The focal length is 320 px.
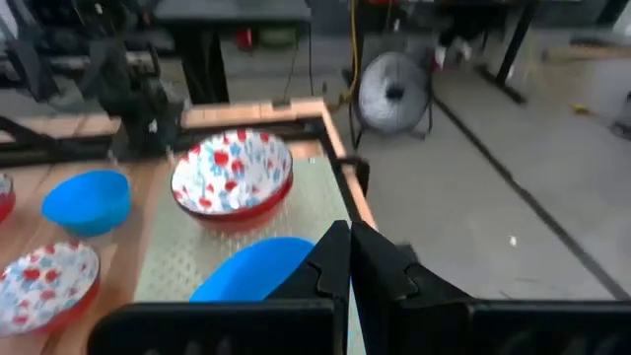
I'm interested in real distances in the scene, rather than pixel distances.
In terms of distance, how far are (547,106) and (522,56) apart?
1.19m

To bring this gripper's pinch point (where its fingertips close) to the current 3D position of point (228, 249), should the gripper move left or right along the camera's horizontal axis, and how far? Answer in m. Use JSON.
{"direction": "left", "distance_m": 0.106}

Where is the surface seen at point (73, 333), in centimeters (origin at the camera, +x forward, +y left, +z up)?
(38.9, 30.5, -19.2)

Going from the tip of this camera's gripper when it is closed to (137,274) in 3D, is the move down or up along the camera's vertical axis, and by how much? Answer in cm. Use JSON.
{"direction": "down", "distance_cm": 12.0}

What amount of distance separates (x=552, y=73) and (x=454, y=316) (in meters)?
4.25

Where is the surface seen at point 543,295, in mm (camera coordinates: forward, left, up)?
(1399, -992, -521)

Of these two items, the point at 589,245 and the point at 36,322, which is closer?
the point at 36,322

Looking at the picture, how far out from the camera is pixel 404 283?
63 millimetres

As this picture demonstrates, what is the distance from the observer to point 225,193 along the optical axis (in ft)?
1.17

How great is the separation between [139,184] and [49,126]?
334mm

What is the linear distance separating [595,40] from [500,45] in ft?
5.33

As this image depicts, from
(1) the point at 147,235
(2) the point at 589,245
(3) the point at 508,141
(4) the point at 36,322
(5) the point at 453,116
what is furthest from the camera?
(5) the point at 453,116

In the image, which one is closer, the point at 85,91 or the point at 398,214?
the point at 85,91

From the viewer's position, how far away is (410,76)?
82.52 inches

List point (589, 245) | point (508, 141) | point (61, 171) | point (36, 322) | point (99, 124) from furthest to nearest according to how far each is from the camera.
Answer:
point (508, 141) > point (589, 245) > point (99, 124) > point (61, 171) > point (36, 322)

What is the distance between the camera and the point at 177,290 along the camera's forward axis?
0.29 m

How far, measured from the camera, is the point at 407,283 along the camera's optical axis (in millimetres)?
63

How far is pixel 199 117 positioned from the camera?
0.77 metres

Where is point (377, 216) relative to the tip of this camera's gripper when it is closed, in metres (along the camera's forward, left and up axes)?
(1.616, -0.297, -0.190)

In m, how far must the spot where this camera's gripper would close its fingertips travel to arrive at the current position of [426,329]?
0.06

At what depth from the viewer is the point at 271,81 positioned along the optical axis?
9.810 ft

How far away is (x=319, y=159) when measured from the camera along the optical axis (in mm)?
447

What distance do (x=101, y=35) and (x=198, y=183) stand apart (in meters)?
0.23

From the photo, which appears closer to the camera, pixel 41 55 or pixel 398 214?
pixel 41 55

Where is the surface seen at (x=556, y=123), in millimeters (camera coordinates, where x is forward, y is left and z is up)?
(2551, -1910, 438)

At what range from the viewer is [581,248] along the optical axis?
160.8 centimetres

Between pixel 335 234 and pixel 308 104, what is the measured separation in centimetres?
76.5
